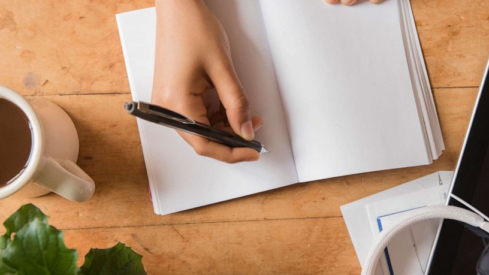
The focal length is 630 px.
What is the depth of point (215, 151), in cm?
61.8
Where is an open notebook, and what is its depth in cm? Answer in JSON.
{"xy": [296, 91], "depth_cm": 64.4}
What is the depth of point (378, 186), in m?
0.660
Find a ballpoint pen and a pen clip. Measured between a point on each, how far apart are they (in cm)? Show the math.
Ballpoint pen: at (189, 125), depth ≈ 55.5 cm
Pen clip: at (163, 112), depth ≈ 50.9 cm
Difference in the image plane ≈ 1.8 cm
Depth difference = 55.5 - 50.9 = 4.6 cm
Distance = √(difference in the image plane² + depth difference²) = √(1.8² + 4.6²) = 4.9 cm
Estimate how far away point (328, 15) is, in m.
0.649
